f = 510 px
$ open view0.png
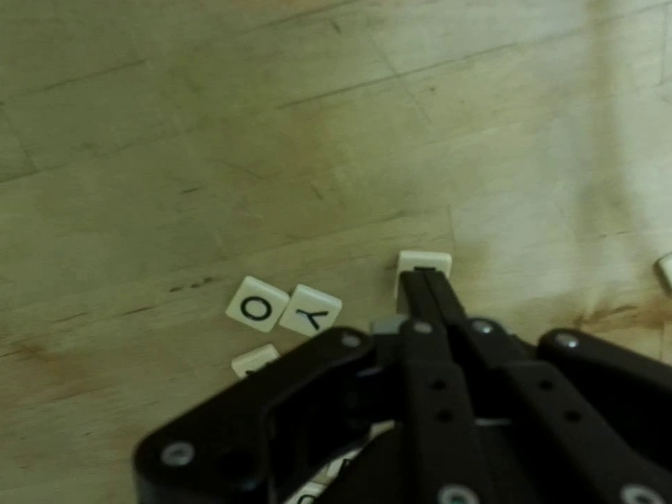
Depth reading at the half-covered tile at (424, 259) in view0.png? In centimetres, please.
Roughly 18.5 centimetres.
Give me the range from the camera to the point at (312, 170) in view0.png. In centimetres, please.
About 17.1 centimetres from the camera.
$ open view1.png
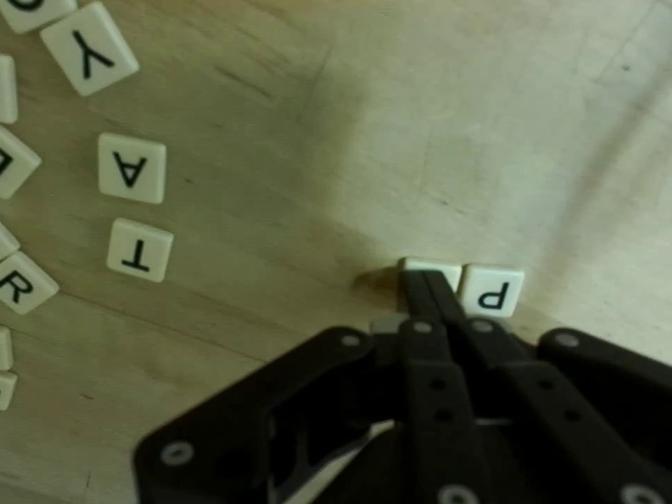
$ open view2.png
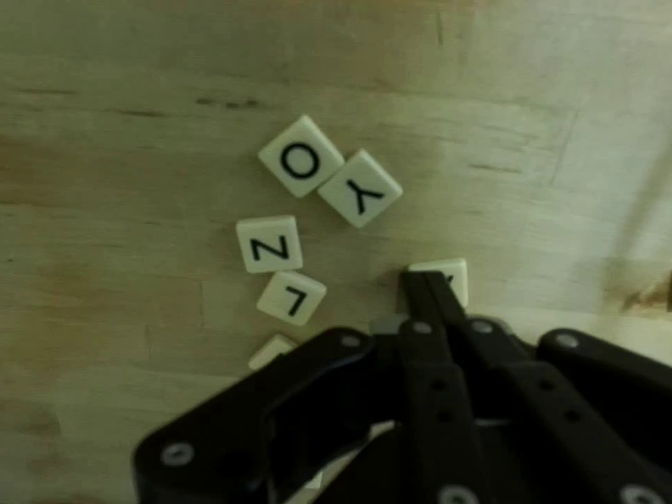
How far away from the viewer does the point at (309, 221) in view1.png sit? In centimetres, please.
The camera is 16.4 centimetres from the point at (309, 221) in view1.png.
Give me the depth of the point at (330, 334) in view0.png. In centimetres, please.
Around 12.1 centimetres.
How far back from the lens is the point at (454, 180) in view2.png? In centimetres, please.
Somewhere near 15.6 centimetres.
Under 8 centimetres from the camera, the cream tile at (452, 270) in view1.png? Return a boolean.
false
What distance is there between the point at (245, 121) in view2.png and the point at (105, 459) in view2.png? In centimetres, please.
Best guess: 17.4 centimetres.
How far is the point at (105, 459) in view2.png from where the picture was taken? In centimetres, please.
Roughly 23.0 centimetres.
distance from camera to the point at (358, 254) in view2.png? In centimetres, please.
It's 17.1 centimetres away.
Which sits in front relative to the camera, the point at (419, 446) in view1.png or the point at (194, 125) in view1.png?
The point at (419, 446) in view1.png, by the look of it.
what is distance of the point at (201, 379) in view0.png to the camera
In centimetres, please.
Somewhere near 21.3 centimetres.
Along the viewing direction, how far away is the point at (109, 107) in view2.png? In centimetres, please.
Roughly 14.5 centimetres.
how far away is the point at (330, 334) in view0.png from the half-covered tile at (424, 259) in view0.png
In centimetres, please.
Around 7.4 centimetres, point to point.
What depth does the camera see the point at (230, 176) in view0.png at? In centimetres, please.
Somewhere near 17.1 centimetres.
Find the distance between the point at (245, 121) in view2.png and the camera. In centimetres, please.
It's about 14.7 centimetres away.
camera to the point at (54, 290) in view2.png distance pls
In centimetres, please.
It's 17.9 centimetres away.
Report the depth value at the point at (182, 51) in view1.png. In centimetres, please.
13.9 centimetres or so.
